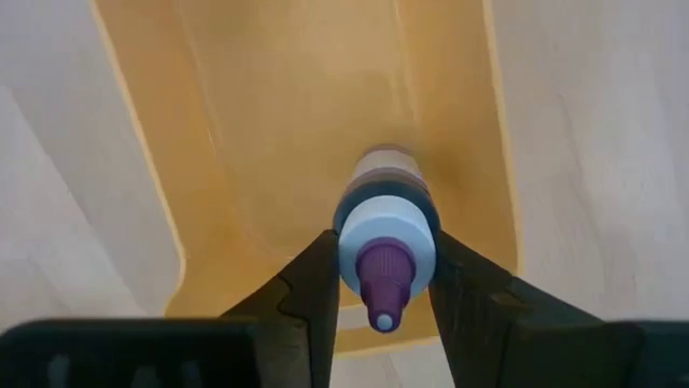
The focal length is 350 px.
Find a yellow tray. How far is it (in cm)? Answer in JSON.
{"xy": [271, 84], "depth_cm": 18.7}
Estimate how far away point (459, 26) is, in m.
0.124
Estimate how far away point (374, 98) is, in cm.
18.6
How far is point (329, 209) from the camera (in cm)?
20.1
